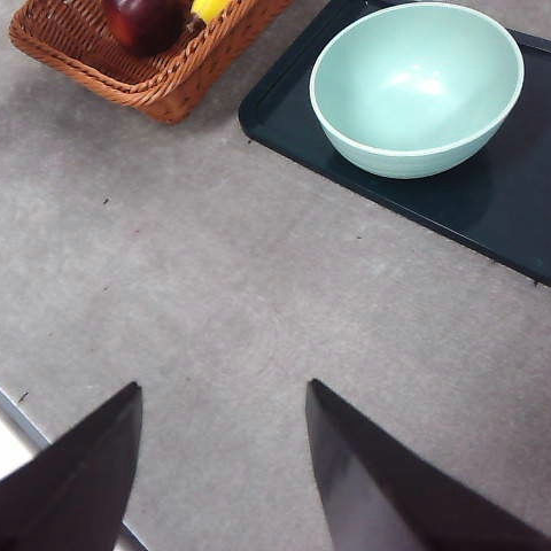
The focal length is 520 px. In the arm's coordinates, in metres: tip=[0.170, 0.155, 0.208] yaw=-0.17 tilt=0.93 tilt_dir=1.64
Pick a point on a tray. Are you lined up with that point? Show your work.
Tray: at (506, 203)
Spot straight below the gripper: (327, 496)
Offset right in the picture ~ 0.126 m
Offset up in the picture ~ 0.161 m
Picture right, in the arm's axes = (cos(yaw), sin(yaw)) = (cos(-0.17), sin(-0.17)) = (0.986, -0.169)
Picture up, in the arm's axes = (-sin(yaw), cos(yaw)) = (0.169, 0.986)
Move = offset right * picture right + offset up * picture up = 0.126 * (0.986, -0.169) + 0.161 * (0.169, 0.986) = (0.151, 0.137) m
Target = tip + move = (0.170, 0.155) + (0.151, 0.137) = (0.321, 0.292) m
Length of the move = sqrt(0.151**2 + 0.137**2) = 0.204 m
Lined up (within 0.02 m)? 0.204 >= 0.02, so no
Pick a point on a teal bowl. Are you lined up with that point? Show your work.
Teal bowl: at (417, 83)
Spot straight below the gripper: (327, 496)
Offset right in the picture ~ 0.092 m
Offset up in the picture ~ 0.263 m
Picture right, in the arm's axes = (cos(yaw), sin(yaw)) = (cos(-0.17), sin(-0.17)) = (0.986, -0.169)
Picture up, in the arm's axes = (-sin(yaw), cos(yaw)) = (0.169, 0.986)
Move = offset right * picture right + offset up * picture up = 0.092 * (0.986, -0.169) + 0.263 * (0.169, 0.986) = (0.135, 0.244) m
Target = tip + move = (0.170, 0.155) + (0.135, 0.244) = (0.305, 0.399) m
Length of the move = sqrt(0.135**2 + 0.244**2) = 0.279 m
Lined up (within 0.02 m)? 0.279 >= 0.02, so no
